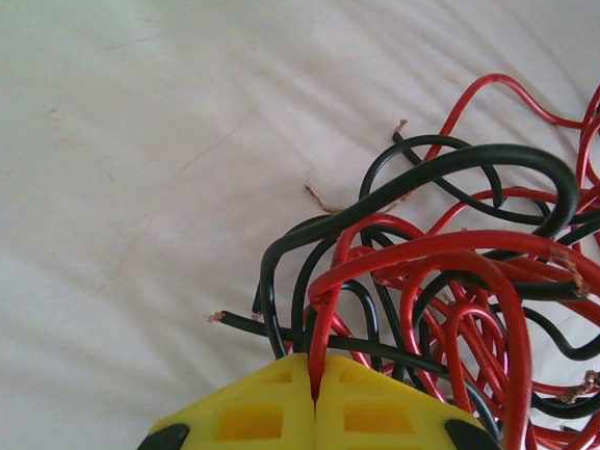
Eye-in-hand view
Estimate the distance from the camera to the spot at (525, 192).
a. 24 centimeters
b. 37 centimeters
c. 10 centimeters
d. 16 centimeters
d
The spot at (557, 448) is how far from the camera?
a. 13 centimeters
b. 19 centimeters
a
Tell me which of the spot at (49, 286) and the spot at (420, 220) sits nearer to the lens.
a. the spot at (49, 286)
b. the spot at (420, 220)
a
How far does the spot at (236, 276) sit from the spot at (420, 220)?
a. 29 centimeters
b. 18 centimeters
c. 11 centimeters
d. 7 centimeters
d
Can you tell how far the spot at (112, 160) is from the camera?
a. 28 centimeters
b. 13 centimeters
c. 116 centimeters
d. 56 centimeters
b
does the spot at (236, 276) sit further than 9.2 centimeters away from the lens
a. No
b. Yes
b
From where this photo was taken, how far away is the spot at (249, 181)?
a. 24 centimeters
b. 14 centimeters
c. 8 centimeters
b
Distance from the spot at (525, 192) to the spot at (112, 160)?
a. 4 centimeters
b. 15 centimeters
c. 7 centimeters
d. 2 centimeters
b
